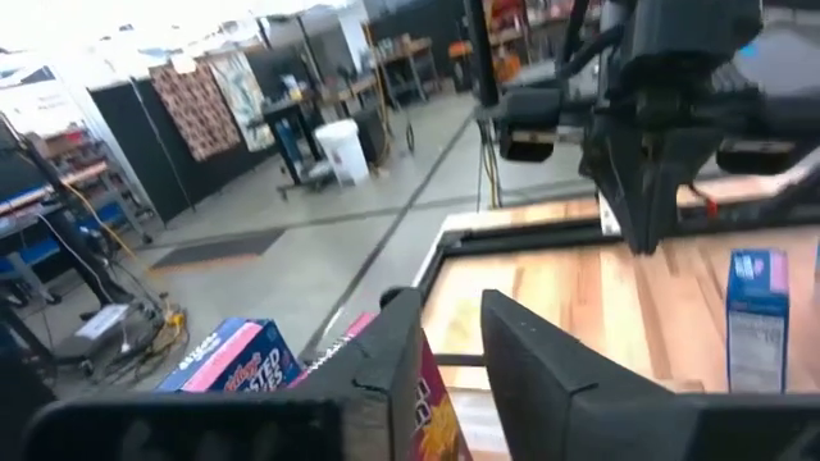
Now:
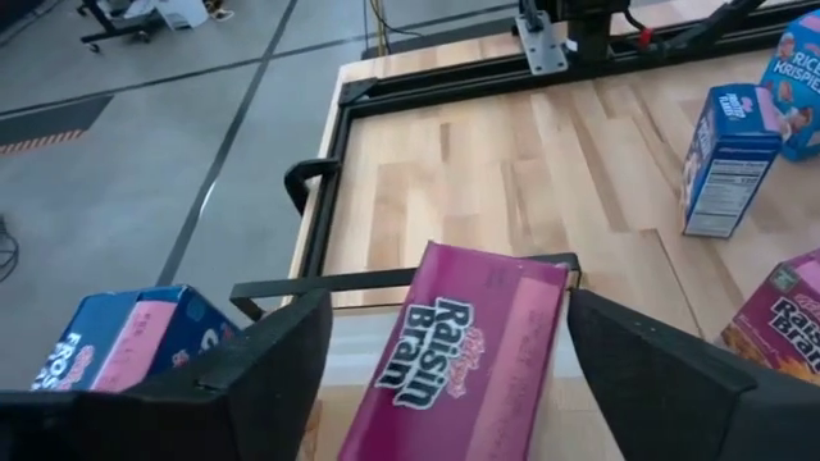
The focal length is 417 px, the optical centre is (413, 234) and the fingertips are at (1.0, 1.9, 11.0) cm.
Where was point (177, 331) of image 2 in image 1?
[258, 344]
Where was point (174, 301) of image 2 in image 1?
[261, 325]
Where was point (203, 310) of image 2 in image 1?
[275, 337]
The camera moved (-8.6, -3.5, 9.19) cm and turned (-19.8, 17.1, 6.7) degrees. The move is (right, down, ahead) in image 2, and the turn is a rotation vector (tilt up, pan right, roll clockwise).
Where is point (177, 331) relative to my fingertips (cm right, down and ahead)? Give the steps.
In image 1: (258, 344)
Lens distortion: small
With the camera's turn undone = (258, 344) rotated by (19.8, -17.1, -6.7) degrees = (111, 230)
Disparity in y = 230 - 331 = -101 px
Pixels from centre = 230 - 234 = -4 px
Depth = (focal length × move down - pixels from centre × move ahead) / disparity = (417 × (-3.5) - (-4) × 9.19) / (-101) = (-1459.5 - (-36.76)) / (-101) = -1422.74 / (-101) = 14.1 cm
Right of the camera = (x - centre x) × depth / focal length = (177 - 413) × 14.1 / 417 = -8.0 cm
Down from the camera = (y - centre y) × depth / focal length = (331 - 234) × 14.1 / 417 = 3.3 cm
Offset = (right, down, depth) - fingertips = (-8.0, 3.3, 14.1) - (1.0, 1.9, 11.0) = (-9.0, 1.4, 3.1) cm
Between the fingers? no
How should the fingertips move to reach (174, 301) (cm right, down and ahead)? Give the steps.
In image 1: (261, 325)
Lens distortion: small
With the camera's turn undone = (261, 325) rotated by (19.8, -17.1, -6.7) degrees = (109, 209)
Disparity in y = 209 - 301 = -92 px
Pixels from centre = 209 - 234 = -25 px
Depth = (focal length × move down - pixels from centre × move ahead) / disparity = (417 × (-3.5) - (-25) × 9.19) / (-92) = (-1459.5 - (-229.75)) / (-92) = -1229.75 / (-92) = 13.4 cm
Right of the camera = (x - centre x) × depth / focal length = (174 - 413) × 13.4 / 417 = -7.7 cm
Down from the camera = (y - centre y) × depth / focal length = (301 - 234) × 13.4 / 417 = 2.2 cm
Offset = (right, down, depth) - fingertips = (-7.7, 2.2, 13.4) - (1.0, 1.9, 11.0) = (-8.7, 0.3, 2.4) cm
Between the fingers? no
